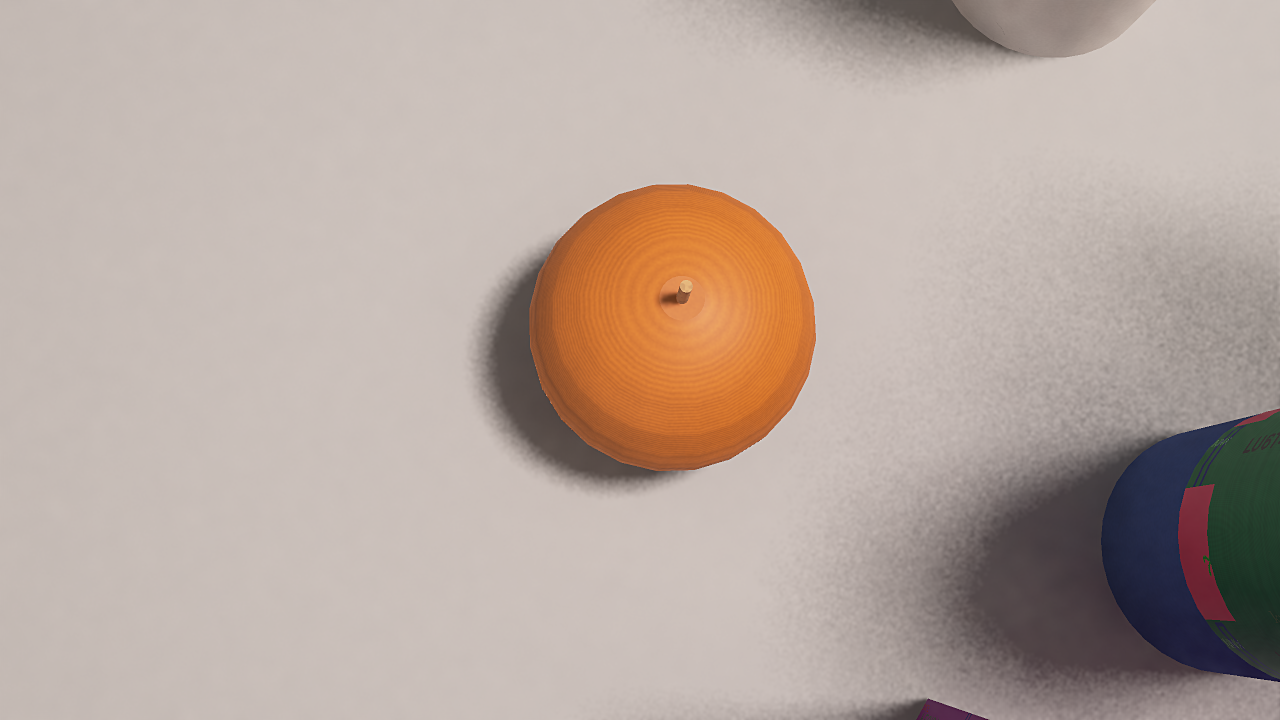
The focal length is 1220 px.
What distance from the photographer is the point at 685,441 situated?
255mm

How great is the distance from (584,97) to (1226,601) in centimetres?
19.0

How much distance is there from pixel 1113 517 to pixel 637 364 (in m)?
0.13

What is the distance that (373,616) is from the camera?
291mm

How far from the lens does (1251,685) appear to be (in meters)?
0.30

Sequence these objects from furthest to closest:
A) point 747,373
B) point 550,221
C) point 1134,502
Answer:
point 550,221 → point 1134,502 → point 747,373

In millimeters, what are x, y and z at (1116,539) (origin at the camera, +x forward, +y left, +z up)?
(293, -115, -43)

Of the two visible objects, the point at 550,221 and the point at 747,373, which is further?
the point at 550,221

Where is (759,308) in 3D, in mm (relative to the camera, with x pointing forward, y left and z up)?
(250, -25, 11)

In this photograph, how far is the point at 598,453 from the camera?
30.0cm

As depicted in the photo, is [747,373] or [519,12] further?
[519,12]

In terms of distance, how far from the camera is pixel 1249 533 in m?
0.23

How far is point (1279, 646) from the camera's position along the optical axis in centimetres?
23.7

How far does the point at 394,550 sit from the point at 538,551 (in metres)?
0.04

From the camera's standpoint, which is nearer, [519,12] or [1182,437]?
[1182,437]

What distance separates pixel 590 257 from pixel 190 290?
113 mm

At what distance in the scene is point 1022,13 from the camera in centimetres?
30.7

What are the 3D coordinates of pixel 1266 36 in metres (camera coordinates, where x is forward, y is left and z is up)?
(0.328, -0.169, 0.087)

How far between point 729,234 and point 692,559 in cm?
8.6

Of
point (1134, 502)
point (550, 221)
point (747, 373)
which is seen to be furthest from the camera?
point (550, 221)

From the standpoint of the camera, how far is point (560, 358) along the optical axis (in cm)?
25.6

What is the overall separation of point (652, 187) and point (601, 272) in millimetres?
28

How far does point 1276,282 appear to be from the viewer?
0.32 metres
